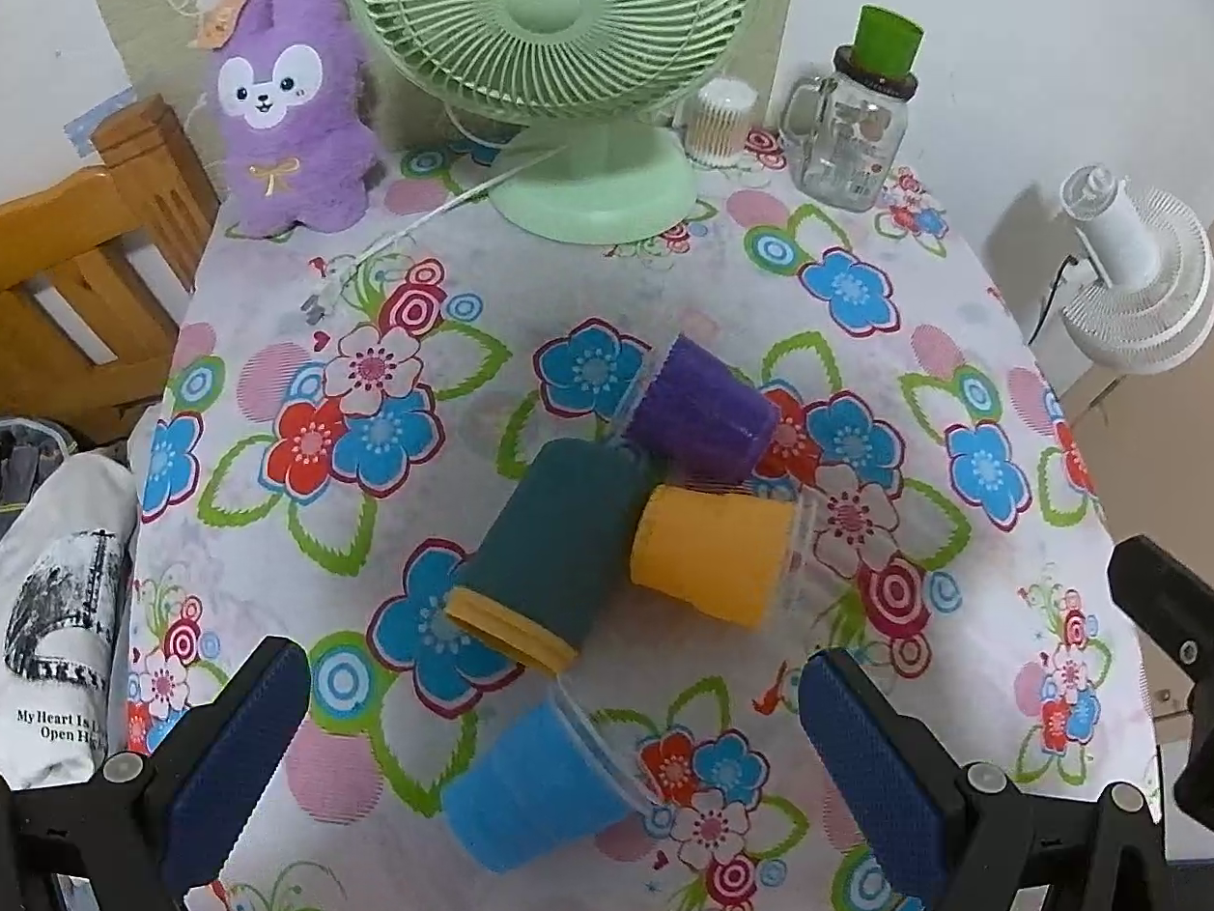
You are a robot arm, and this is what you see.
Prompt: Applying a synthetic depth-of-field filter focused right near the lens, which would lose more detail, the blue cup seen at (534, 779) or the purple plush bunny?
Response: The purple plush bunny

Prompt: Picture a shutter sliding up over the image from the bottom. Which gets covered first: the orange cup seen at (712, 554) or the green lid?
Response: The orange cup

Prompt: If the photo were rotated 180 degrees, which side of the purple cup seen at (698, 417) would the purple plush bunny be on, left or right?
Response: Right

Prompt: Making a two-panel strip of the purple plush bunny and the green lid arranged as they are in the photo, which panel goes on the right, the green lid or the purple plush bunny?
Response: The green lid

Prompt: With pixel rows counted downward from the top edge, which has the larger row number, the purple cup seen at (698, 417) or the green desk fan?
Response: The purple cup

Prompt: Would turning the camera to the left make the green lid drift toward the edge of the frame?
Response: Yes

